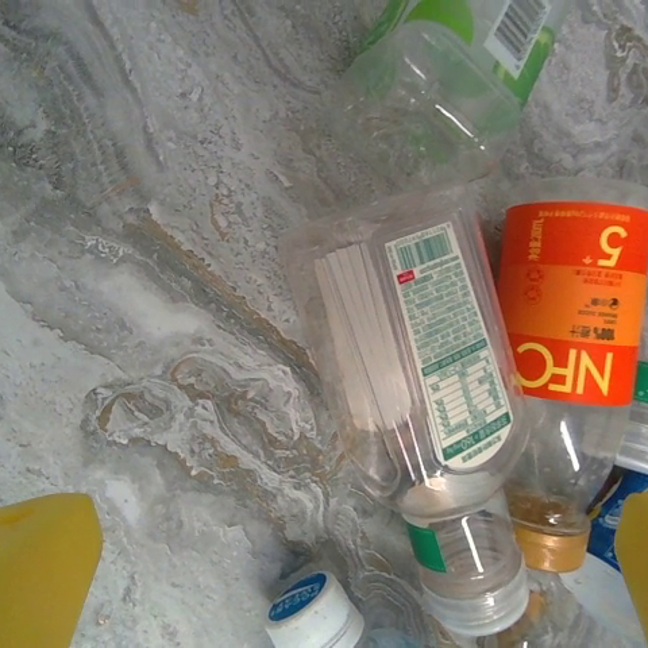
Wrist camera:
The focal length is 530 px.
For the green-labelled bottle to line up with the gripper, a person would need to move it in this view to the left.
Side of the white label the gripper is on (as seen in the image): left
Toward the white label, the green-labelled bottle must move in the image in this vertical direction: down.
